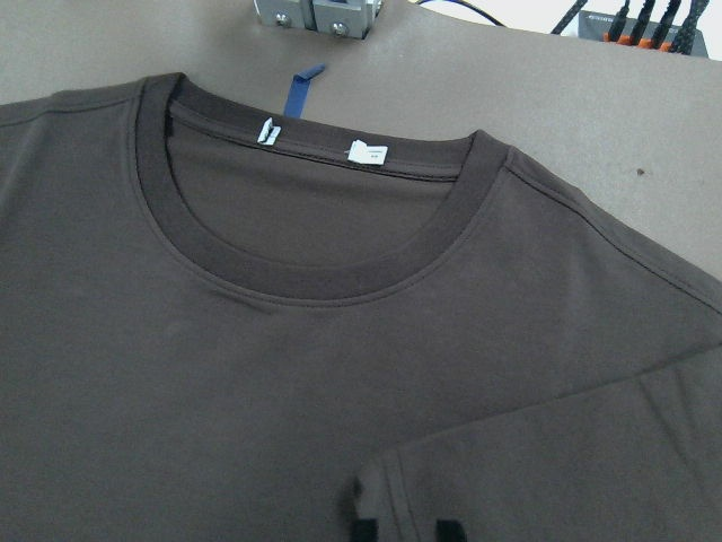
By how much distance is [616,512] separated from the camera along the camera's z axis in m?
0.22

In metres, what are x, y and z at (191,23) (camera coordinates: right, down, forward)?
(-0.102, -0.147, 0.310)

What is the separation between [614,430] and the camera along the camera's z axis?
23.0 cm

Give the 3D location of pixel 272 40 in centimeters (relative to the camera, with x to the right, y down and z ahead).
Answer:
(-5.2, -13.3, 30.3)

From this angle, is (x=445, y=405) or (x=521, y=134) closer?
(x=445, y=405)

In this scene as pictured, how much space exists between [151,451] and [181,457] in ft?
0.05

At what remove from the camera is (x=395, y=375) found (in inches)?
9.48

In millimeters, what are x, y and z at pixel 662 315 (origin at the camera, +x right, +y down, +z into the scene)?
(142, 22, 246)

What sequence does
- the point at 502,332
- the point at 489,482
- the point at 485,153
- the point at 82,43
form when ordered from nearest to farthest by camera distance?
the point at 489,482 < the point at 502,332 < the point at 485,153 < the point at 82,43

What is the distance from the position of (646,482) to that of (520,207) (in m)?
0.14

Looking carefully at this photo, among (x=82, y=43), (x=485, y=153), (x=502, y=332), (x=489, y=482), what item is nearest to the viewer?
(x=489, y=482)

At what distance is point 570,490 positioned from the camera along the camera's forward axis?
223 millimetres

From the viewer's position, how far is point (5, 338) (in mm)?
252

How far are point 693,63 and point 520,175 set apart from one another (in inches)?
4.84

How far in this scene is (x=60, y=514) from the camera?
0.740 ft

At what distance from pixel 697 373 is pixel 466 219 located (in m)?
0.13

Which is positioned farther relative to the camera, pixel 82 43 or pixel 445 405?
pixel 82 43

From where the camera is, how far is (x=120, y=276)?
0.856 feet

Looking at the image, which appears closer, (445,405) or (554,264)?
(445,405)

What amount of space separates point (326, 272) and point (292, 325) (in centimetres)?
3.1

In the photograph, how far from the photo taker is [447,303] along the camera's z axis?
0.823 feet

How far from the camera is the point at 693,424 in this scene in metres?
0.23

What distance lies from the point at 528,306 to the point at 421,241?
0.198 ft
